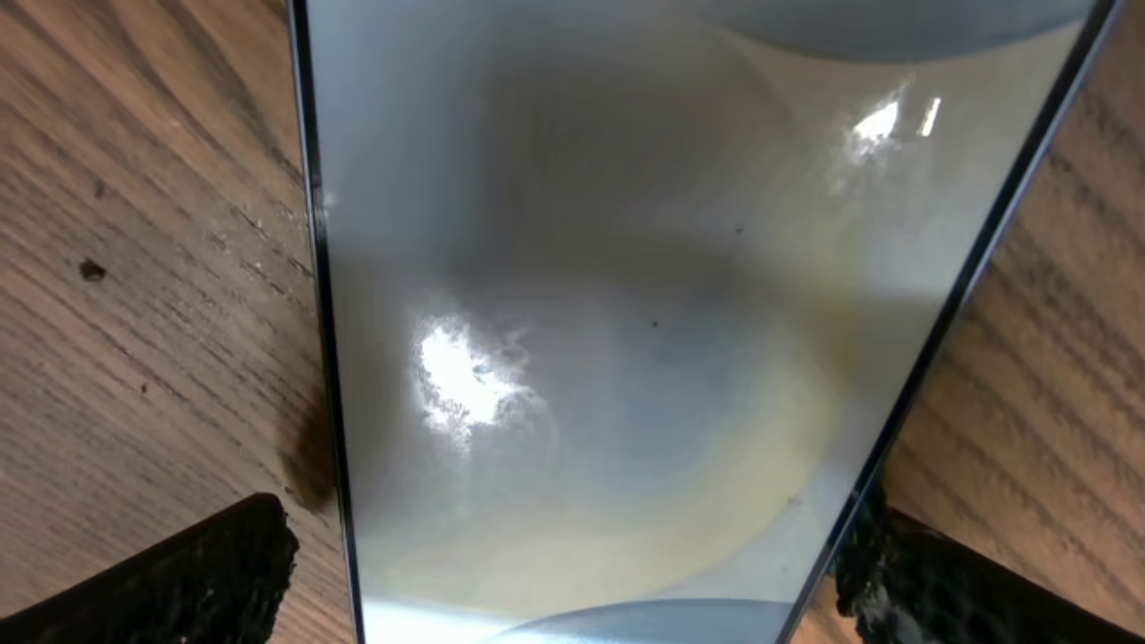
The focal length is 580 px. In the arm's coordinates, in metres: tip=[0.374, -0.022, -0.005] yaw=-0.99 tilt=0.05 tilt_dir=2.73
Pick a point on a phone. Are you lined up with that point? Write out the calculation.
Phone: pixel (662, 199)
Going straight down, the gripper lands at: (568, 528)
Error right in the picture ≈ 0.010 m
Error up in the picture ≈ 0.056 m
Picture right, in the arm's axes = (cos(yaw), sin(yaw)) = (cos(-0.99), sin(-0.99)) = (0.549, -0.836)
Picture up, in the arm's axes = (-sin(yaw), cos(yaw)) = (0.836, 0.549)
Move = error right * picture right + error up * picture up = 0.010 * (0.549, -0.836) + 0.056 * (0.836, 0.549) = (0.052, 0.022) m
New position = tip + move = (0.374, -0.022) + (0.052, 0.022) = (0.426, 0.000) m
Length of the move = sqrt(0.052^2 + 0.022^2) = 0.056 m
Lined up (within 0.02 m)? 0.056 >= 0.02, so no
